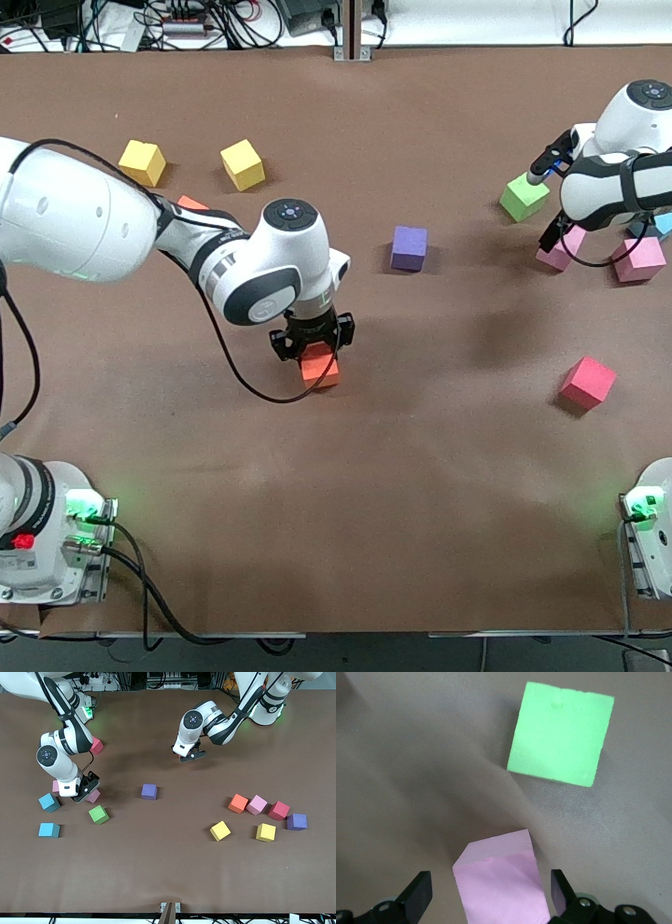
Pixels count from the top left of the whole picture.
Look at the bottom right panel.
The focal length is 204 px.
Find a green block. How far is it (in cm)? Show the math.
Position in the image: (561, 732)
Endpoints: (550, 779), (570, 689)
Size in pixels = sqrt((570 - 550)**2 + (779 - 689)**2) = 92 px
Actual size ~ 6.0 cm
Depth = focal length * actual size / size in pixels = 204 * 6.0 / 92 = 13.3 cm
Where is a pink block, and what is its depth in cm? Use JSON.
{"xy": [498, 882], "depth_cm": 14.3}
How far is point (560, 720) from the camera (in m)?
0.133
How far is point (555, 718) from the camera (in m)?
0.134
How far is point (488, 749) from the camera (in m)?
0.196
